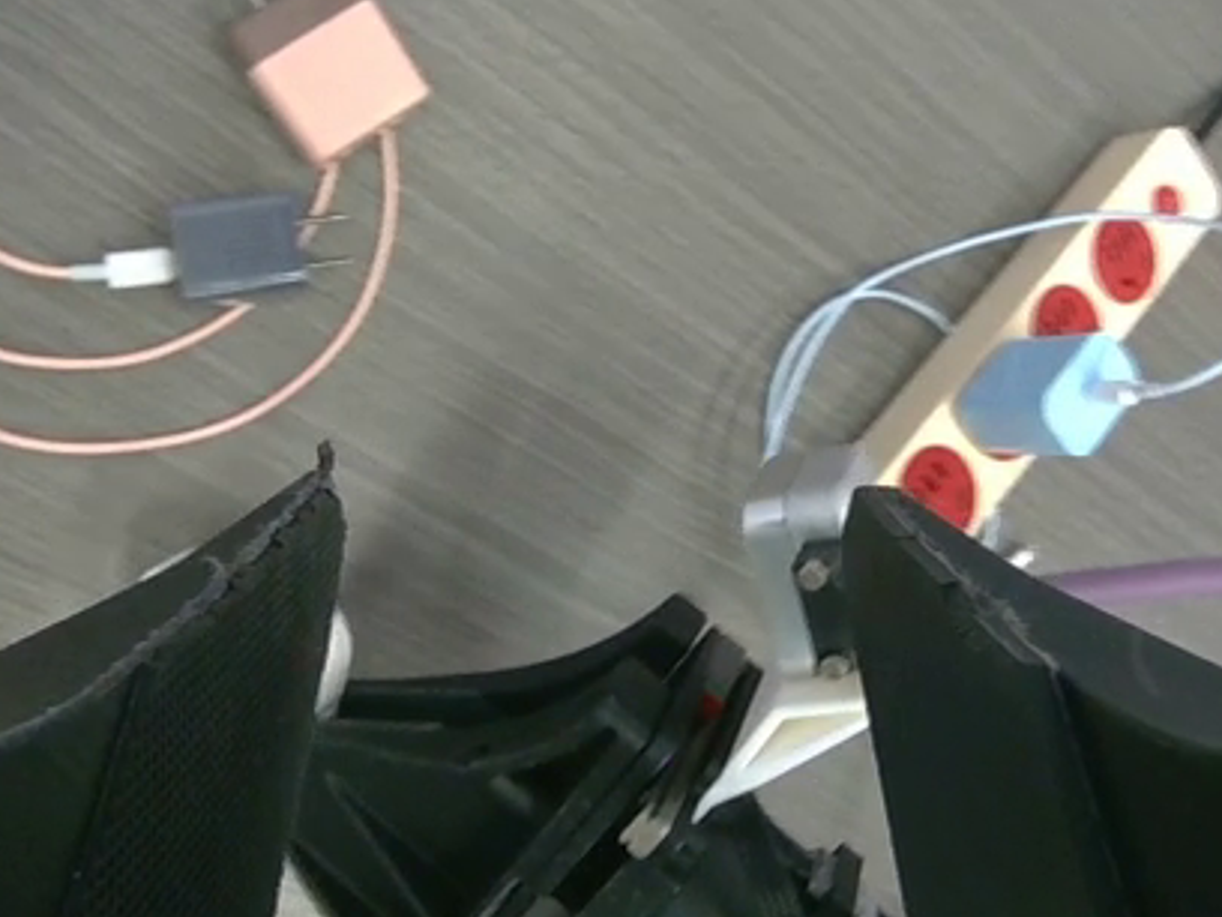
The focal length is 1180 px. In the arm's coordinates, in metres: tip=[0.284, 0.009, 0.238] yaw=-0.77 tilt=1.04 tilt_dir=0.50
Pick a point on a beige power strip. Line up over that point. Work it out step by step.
Beige power strip: at (1088, 277)
Where the gripper would land: (265, 491)
Error right in the image ≈ 0.303 m
Error up in the image ≈ 0.082 m
Image right, in the arm's axes = (cos(yaw), sin(yaw)) = (cos(-0.77), sin(-0.77)) = (0.718, -0.696)
Image up, in the arm's axes = (-sin(yaw), cos(yaw)) = (0.696, 0.718)
Move = error right × image right + error up × image up = 0.303 × (0.718, -0.696) + 0.082 × (0.696, 0.718) = (0.275, -0.152) m
Target = tip + move = (0.284, 0.009) + (0.275, -0.152) = (0.559, -0.143) m
Length of the move = √(0.275² + (-0.152)²) = 0.314 m
Lined up before the move (within 0.02 m)? 0.314 ≥ 0.02, so no
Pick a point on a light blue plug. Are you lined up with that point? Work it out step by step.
Light blue plug: at (1040, 391)
Where the gripper would land: (265, 491)
Error right in the image ≈ 0.233 m
Error up in the image ≈ 0.032 m
Image right, in the arm's axes = (cos(yaw), sin(yaw)) = (cos(-0.77), sin(-0.77)) = (0.718, -0.696)
Image up, in the arm's axes = (-sin(yaw), cos(yaw)) = (0.696, 0.718)
Move = error right × image right + error up × image up = 0.233 × (0.718, -0.696) + 0.032 × (0.696, 0.718) = (0.190, -0.139) m
Target = tip + move = (0.284, 0.009) + (0.190, -0.139) = (0.474, -0.130) m
Length of the move = √(0.190² + (-0.139)²) = 0.235 m
Lined up (within 0.02 m)? 0.235 ≥ 0.02, so no
